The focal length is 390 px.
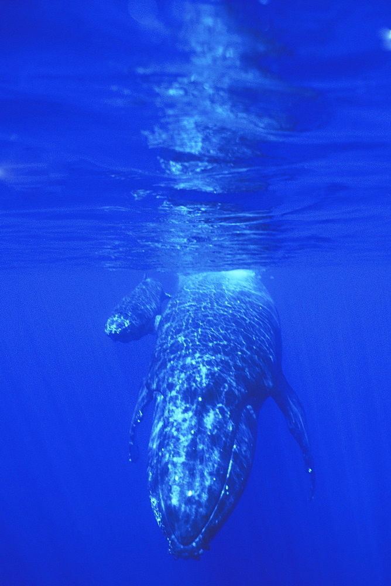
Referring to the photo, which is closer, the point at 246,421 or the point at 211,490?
the point at 211,490

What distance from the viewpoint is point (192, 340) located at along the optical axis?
482 inches

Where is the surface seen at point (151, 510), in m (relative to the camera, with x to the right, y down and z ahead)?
(-3.51, 17.22, 30.88)

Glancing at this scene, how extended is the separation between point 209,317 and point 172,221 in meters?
7.59

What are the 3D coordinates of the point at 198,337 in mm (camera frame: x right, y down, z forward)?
(102, 1405, 12367)

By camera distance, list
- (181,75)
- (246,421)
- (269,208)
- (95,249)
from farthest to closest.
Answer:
(95,249), (269,208), (246,421), (181,75)

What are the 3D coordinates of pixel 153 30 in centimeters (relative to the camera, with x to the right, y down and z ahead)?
(-68, -428, 635)

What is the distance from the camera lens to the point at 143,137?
10.3m

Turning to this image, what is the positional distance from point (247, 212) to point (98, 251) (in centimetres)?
1735

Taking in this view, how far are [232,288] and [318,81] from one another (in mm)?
11163

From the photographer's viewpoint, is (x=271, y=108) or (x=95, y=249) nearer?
(x=271, y=108)

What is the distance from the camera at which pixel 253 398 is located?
1098cm

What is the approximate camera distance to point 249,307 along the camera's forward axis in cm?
1563

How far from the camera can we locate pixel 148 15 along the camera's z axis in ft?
19.8

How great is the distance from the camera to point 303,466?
108 ft

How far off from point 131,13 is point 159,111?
9.38 ft

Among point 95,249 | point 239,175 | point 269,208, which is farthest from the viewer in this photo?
point 95,249

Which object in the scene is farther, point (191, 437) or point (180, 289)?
point (180, 289)

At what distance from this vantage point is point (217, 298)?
629 inches

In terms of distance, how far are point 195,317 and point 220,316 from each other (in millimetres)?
924

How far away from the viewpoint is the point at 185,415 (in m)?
9.24

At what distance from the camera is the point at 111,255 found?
3372 cm

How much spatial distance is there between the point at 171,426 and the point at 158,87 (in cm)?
745
